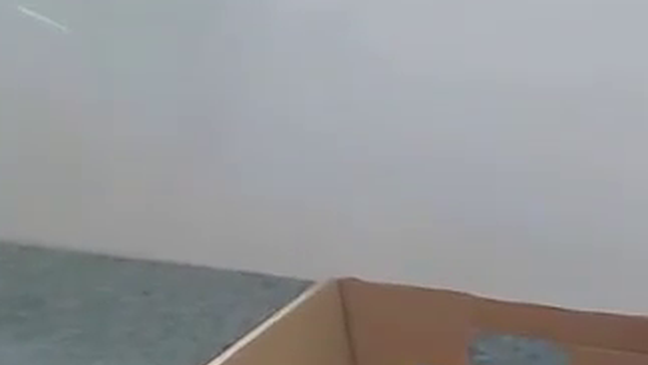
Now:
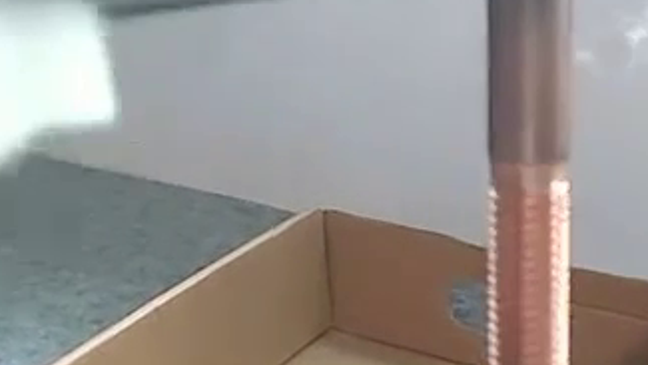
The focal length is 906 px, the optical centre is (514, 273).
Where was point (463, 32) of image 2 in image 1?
[461, 93]
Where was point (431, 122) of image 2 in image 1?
[439, 181]
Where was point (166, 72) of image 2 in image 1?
[182, 159]
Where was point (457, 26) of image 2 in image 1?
[454, 87]
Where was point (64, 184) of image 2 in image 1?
[94, 275]
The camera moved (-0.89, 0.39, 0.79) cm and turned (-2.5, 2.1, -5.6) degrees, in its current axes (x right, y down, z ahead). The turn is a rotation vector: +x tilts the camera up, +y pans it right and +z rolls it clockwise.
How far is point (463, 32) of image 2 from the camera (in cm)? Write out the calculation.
Same point in image 1: (461, 93)
Lens distortion: small
Without the rotation = (461, 93) rotated by (2.5, -2.1, 5.6) degrees = (447, 45)
Shift in x = 447 - 463 = -16 px
Pixels from centre = 447 - 514 = -67 px
Depth = (focal length * move right - pixels from centre * move ahead) / shift = (906 * (-0.89) - (-67) * 0.79) / (-16) = (-806.34 - (-52.93)) / (-16) = -753.41 / (-16) = 47.1 cm
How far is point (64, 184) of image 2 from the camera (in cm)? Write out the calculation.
Same point in image 1: (94, 275)
Lens distortion: small
Without the rotation = (94, 275) rotated by (2.5, -2.1, 5.6) degrees = (56, 192)
Shift in x = 56 - 64 = -8 px, too small to triangulate
Depth ~ 59.8 cm
